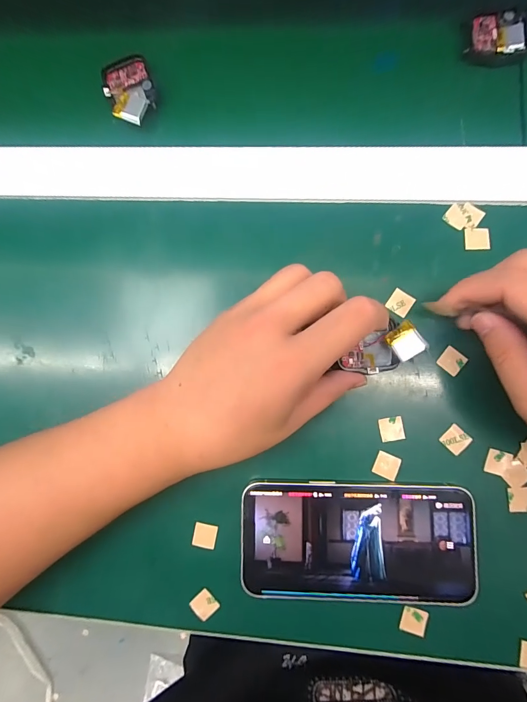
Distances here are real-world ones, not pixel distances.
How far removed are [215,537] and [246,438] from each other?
0.099 metres

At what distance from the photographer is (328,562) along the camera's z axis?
220mm

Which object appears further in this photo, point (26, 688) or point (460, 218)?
point (26, 688)

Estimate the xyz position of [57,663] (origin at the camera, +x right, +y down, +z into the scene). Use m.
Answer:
(-0.576, 0.874, 0.972)

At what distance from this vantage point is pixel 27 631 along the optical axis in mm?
963

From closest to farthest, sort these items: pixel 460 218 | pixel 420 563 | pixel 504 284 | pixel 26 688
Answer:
1. pixel 504 284
2. pixel 420 563
3. pixel 460 218
4. pixel 26 688

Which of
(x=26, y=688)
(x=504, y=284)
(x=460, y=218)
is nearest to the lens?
(x=504, y=284)

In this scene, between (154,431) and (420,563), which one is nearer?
(154,431)

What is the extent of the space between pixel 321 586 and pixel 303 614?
34mm

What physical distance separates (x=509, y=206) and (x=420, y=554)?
0.236m

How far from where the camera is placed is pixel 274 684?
8.80 inches

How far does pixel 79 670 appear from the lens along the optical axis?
98.7 centimetres

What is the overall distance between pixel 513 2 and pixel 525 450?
120.8 centimetres

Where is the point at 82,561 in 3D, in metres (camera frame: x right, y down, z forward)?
(-0.117, 0.136, 0.224)

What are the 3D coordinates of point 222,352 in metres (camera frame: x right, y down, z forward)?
(-0.021, 0.001, 0.180)

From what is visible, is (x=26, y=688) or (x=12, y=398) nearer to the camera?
(x=12, y=398)

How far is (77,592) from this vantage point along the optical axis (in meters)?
0.231

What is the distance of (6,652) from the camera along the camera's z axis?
1.024m

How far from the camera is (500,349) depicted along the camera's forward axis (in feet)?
0.629

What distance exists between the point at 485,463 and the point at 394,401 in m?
0.069

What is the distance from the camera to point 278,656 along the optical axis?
0.798ft

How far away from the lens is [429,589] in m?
0.215

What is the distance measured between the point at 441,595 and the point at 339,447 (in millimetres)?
106
